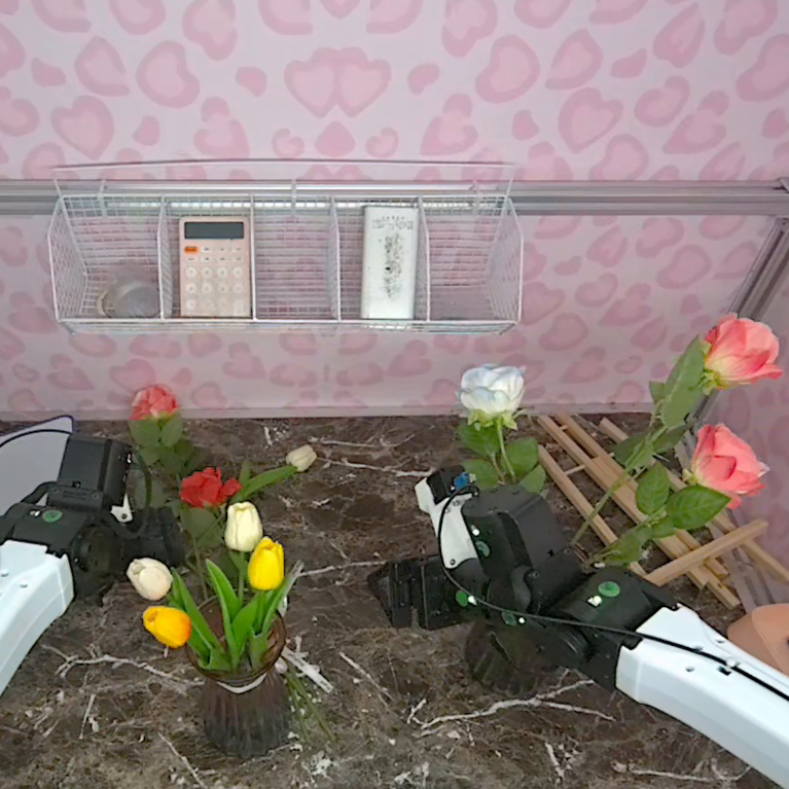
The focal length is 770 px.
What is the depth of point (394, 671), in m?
0.953
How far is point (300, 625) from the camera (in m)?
0.991
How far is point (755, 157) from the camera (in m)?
0.956
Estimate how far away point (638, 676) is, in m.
0.537
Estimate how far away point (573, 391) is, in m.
1.246
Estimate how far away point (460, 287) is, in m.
1.037
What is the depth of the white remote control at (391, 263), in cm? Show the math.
Real size: about 13.5 cm
Endpoints: (391, 206), (391, 320)
Size in the image = 320 - 206 = 114 px
Distance from the camera = focal length * real size / size in the image = 770 * 13.5 / 114 = 91.2 cm
